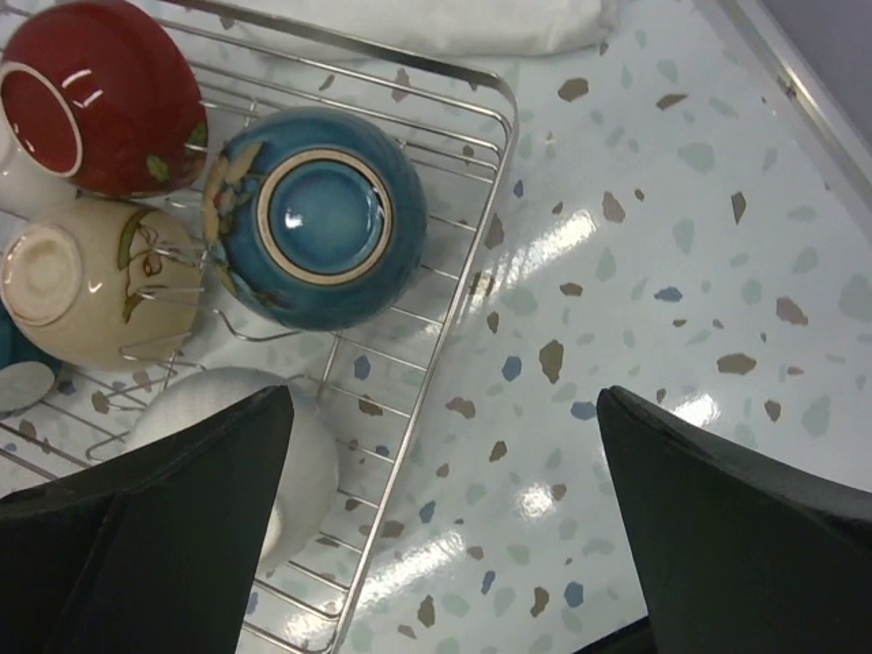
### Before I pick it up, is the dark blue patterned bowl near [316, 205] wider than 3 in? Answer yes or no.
yes

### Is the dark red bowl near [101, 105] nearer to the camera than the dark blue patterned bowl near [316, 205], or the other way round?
the dark blue patterned bowl

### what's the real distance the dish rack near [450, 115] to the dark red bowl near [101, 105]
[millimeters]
approx. 200 mm

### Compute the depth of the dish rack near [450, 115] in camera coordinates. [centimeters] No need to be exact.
approx. 35 cm

